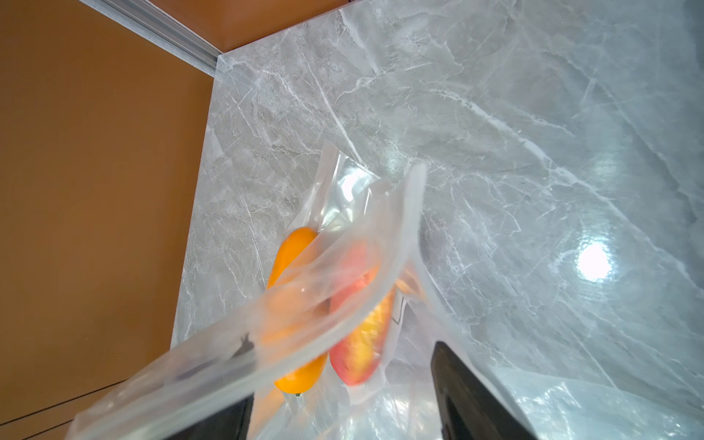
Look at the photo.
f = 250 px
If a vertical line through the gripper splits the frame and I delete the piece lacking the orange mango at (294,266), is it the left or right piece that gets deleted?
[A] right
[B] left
[A]

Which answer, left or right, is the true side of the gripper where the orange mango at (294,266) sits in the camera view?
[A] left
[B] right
[A]

